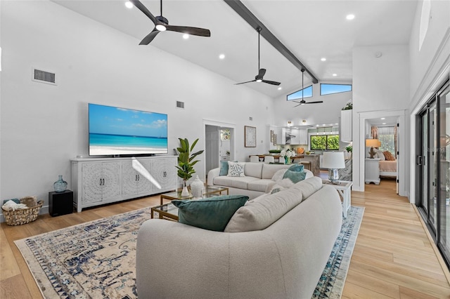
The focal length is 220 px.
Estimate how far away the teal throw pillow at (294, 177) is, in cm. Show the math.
Edge pixels: (283, 176), (305, 177)
Physical span ≈ 36.1 cm
Span in the image = √((305 − 283)² + (177 − 176)²) = 22 px
Depth = focal length × physical span ÷ span in the image = 220 × 36.1 ÷ 22 = 361.0 cm
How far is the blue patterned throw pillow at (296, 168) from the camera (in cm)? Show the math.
Edge pixels: (287, 168), (304, 168)
Physical span ≈ 28.7 cm
Span in the image = 304 − 287 = 17 px
Depth = focal length × physical span ÷ span in the image = 220 × 28.7 ÷ 17 = 371.4 cm
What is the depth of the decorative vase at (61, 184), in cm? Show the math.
Edge pixels: (60, 174), (60, 192)
Physical span ≈ 29.7 cm
Span in the image = 192 − 174 = 18 px
Depth = focal length × physical span ÷ span in the image = 220 × 29.7 ÷ 18 = 363.0 cm
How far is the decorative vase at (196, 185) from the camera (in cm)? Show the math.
Edge pixels: (196, 175), (198, 198)
Physical span ≈ 34.5 cm
Span in the image = √((198 − 196)² + (198 − 175)²) = 23 px
Depth = focal length × physical span ÷ span in the image = 220 × 34.5 ÷ 23 = 330.0 cm
